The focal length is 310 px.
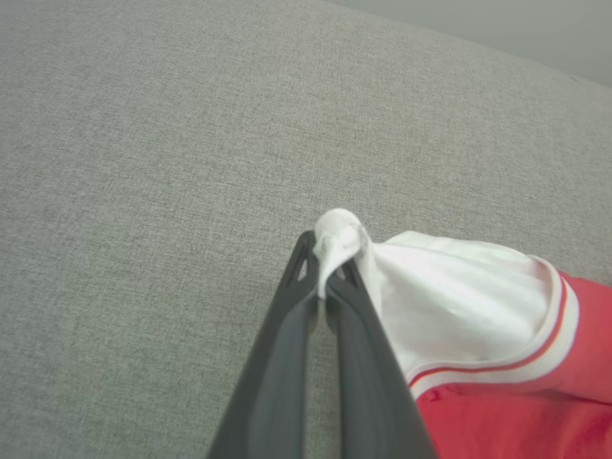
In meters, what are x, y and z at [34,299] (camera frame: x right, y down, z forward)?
(-0.128, 0.033, 0.143)

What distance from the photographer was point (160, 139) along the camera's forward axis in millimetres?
193

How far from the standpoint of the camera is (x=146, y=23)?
0.253 metres

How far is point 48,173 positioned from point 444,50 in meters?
0.359

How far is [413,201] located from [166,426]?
17.7 centimetres

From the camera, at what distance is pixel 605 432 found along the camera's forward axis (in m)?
0.147

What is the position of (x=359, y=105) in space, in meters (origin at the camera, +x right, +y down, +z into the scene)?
(0.041, -0.096, 0.235)

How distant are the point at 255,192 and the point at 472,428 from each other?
0.165 metres

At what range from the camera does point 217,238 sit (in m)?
0.169

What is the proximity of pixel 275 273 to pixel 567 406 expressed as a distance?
16.3 cm

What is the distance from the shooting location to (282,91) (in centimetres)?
23.0

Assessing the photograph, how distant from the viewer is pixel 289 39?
0.269 m

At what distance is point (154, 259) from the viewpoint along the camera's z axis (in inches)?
6.27

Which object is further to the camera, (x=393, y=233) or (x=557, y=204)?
(x=557, y=204)

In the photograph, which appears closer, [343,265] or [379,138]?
[343,265]

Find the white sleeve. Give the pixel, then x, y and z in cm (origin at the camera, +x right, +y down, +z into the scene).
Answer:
(451, 299), at (5.2, 2.5, 11.2)

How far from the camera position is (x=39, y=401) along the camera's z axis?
5.08 inches
